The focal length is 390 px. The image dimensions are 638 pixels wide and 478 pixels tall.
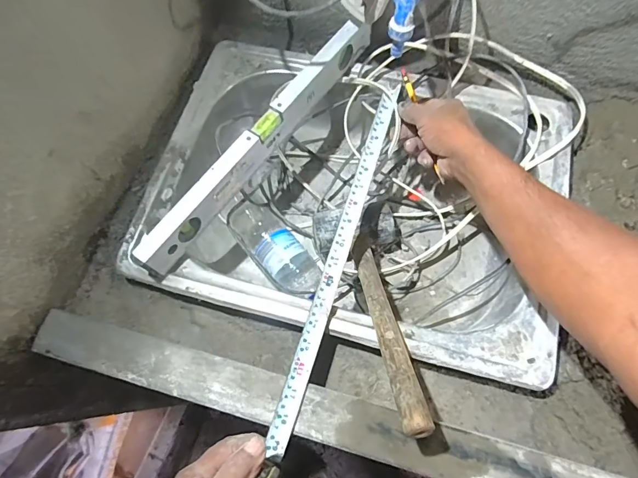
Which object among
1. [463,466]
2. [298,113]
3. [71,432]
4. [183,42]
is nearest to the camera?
[463,466]

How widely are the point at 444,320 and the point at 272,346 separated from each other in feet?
0.846

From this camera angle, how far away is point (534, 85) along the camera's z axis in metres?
0.602

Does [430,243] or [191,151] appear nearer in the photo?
[191,151]

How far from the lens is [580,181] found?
0.547 meters

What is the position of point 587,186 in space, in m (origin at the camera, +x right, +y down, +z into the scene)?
(0.370, -0.072, 0.538)

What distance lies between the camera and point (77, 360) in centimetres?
45.1

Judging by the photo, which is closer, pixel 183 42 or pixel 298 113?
pixel 298 113

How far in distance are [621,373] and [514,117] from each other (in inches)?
15.10

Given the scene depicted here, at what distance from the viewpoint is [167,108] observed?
59.8 centimetres

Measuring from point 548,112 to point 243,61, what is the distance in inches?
17.98

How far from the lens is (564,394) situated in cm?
44.7

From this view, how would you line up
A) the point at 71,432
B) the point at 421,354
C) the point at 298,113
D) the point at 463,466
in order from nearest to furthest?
1. the point at 463,466
2. the point at 421,354
3. the point at 298,113
4. the point at 71,432

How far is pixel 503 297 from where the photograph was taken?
20.61 inches

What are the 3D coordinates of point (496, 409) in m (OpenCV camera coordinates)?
(0.205, 0.197, 0.452)

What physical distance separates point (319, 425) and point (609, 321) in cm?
28.1

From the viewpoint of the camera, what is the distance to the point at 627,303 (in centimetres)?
30.0

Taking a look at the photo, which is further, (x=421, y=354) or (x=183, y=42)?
(x=183, y=42)

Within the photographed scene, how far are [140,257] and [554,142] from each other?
21.77 inches

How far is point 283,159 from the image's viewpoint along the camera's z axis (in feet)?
2.171

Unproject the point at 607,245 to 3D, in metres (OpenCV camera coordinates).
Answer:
(0.236, 0.006, 0.320)

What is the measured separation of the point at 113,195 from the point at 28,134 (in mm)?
148

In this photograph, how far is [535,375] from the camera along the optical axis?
0.424 meters
